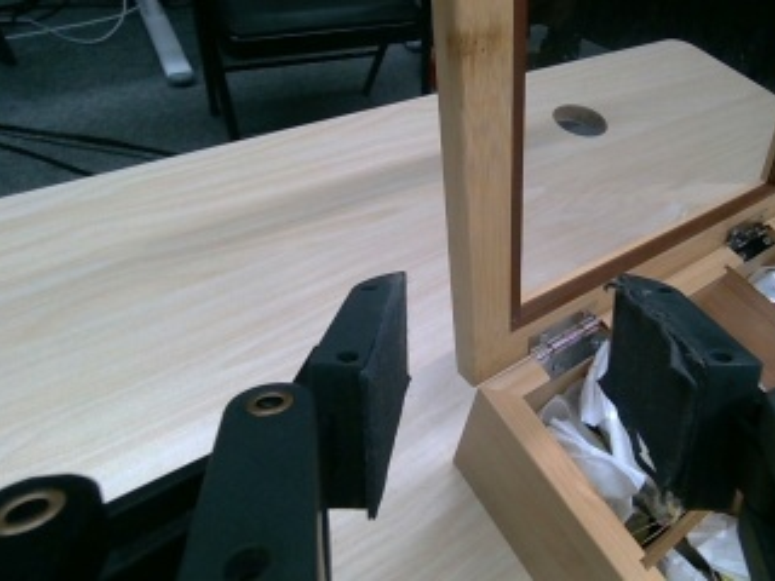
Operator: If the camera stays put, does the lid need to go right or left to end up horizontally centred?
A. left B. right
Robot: A. left
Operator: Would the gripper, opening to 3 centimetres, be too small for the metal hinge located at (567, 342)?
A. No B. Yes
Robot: A. No
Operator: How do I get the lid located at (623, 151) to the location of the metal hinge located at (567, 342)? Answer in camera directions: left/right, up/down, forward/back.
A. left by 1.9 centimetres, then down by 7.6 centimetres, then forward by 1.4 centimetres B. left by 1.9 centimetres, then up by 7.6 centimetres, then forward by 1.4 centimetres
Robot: A. left by 1.9 centimetres, then down by 7.6 centimetres, then forward by 1.4 centimetres
